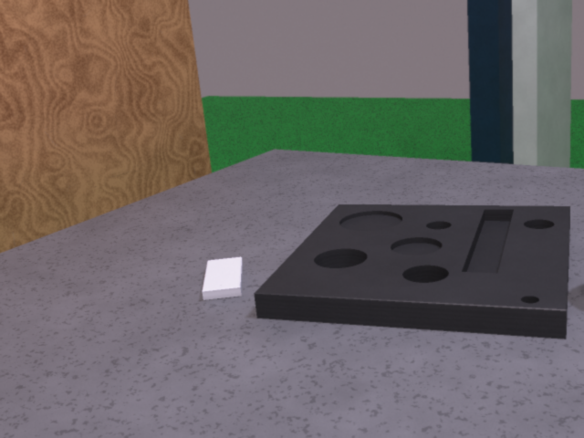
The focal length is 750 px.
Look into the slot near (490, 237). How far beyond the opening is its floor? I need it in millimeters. 10 millimeters.
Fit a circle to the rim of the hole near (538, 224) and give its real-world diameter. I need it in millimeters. 22 millimeters.
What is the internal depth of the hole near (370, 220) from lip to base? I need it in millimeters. 4 millimeters.
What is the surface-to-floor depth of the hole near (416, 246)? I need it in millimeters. 5 millimeters.
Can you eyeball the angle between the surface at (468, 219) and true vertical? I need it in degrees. 90°.
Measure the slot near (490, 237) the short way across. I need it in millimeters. 23 millimeters.
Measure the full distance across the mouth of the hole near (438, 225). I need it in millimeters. 20 millimeters.
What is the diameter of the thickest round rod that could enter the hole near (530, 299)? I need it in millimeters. 11 millimeters.
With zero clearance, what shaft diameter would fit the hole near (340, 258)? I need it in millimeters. 39 millimeters.
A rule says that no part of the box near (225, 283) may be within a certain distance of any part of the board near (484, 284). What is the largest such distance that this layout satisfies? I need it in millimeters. 25 millimeters.
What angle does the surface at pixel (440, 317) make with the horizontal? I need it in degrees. 90°.
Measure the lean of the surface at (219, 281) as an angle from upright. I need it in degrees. 90°.
